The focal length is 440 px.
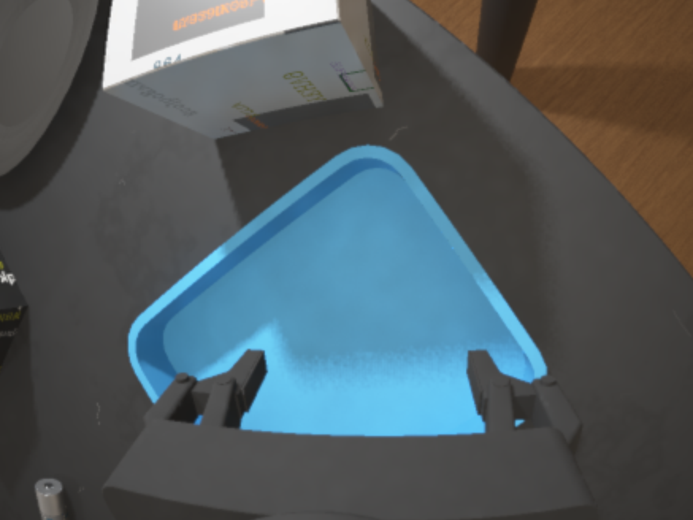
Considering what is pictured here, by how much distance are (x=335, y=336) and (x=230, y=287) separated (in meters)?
0.07

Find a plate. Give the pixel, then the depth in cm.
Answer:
[26,56], 29.3 cm

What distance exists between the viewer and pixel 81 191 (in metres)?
0.28

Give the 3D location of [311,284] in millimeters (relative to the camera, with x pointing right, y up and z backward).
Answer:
(-19, -13, -235)

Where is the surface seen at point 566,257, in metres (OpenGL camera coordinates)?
(0.112, 0.000, -0.207)

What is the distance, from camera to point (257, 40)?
0.14 meters

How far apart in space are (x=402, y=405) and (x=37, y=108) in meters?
0.35

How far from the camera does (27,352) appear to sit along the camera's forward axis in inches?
11.82

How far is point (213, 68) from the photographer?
15.6 centimetres

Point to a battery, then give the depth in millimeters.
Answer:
(53,508), 281 millimeters

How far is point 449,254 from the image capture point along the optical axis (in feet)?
0.71

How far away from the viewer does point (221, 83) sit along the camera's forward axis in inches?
6.73

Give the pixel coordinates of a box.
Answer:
(246, 21)

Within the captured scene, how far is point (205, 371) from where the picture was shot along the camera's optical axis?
0.25 m

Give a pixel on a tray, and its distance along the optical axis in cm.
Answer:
[341, 309], 23.2 cm

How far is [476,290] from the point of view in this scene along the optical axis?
0.706 feet
